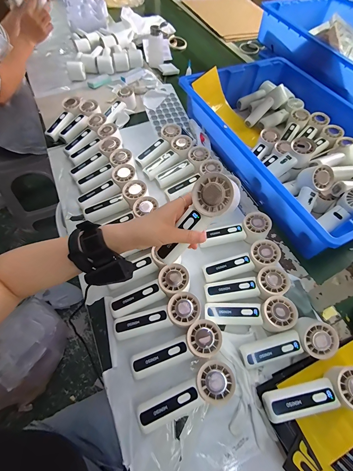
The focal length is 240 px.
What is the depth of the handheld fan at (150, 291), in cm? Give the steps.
Edges: (110, 309), (188, 272)
True size ≈ 15.9 cm
Size in the image = √((188 - 110)² + (309 - 272)²) = 86 px
Distance = focal length · true size / size in the image = 240 · 15.9 / 86 = 44.4 cm
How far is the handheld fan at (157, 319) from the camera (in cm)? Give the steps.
Edges: (115, 337), (199, 302)
True size ≈ 16.0 cm
Size in the image = √((199 - 115)² + (337 - 302)²) = 91 px
Distance = focal length · true size / size in the image = 240 · 16.0 / 91 = 42.2 cm
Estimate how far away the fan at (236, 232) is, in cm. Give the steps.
Edges: (200, 247), (271, 220)
True size ≈ 16.3 cm
Size in the image = √((271 - 200)² + (247 - 220)²) = 76 px
Distance = focal length · true size / size in the image = 240 · 16.3 / 76 = 51.5 cm
